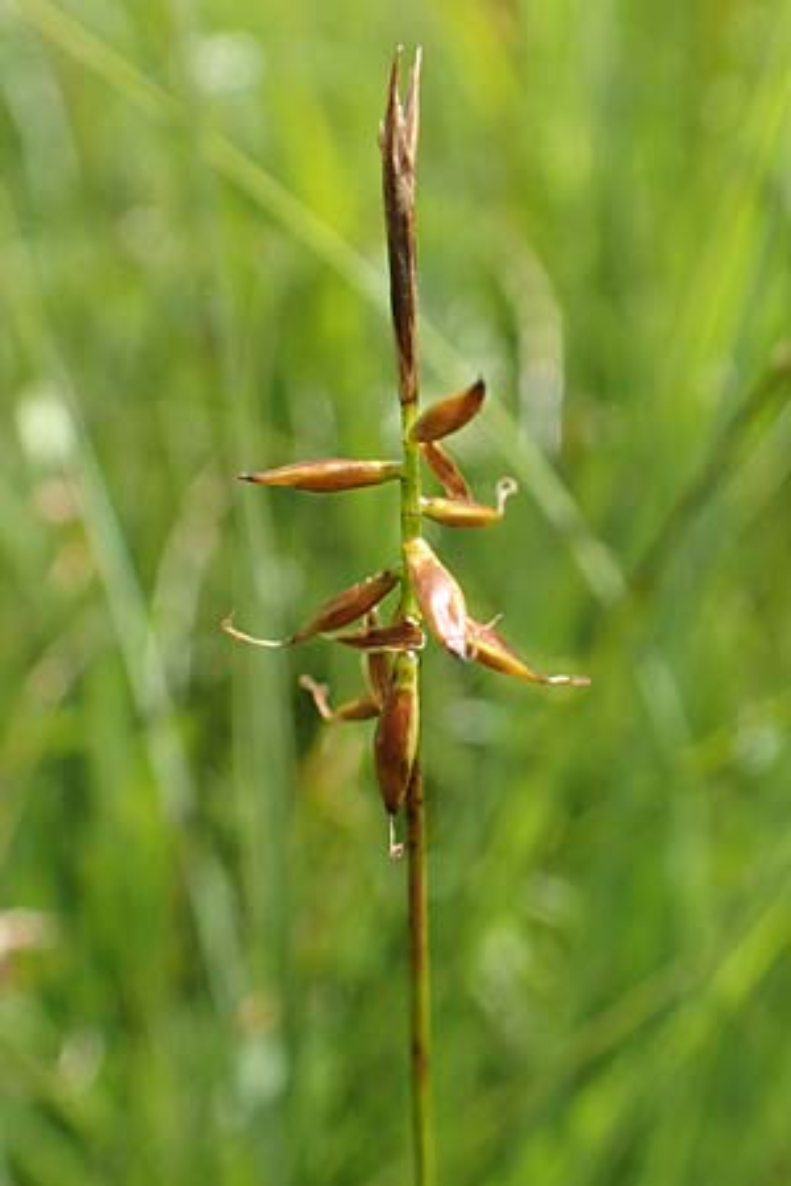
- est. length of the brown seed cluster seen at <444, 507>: 0.9 in
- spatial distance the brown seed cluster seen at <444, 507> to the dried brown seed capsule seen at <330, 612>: 0.2 in
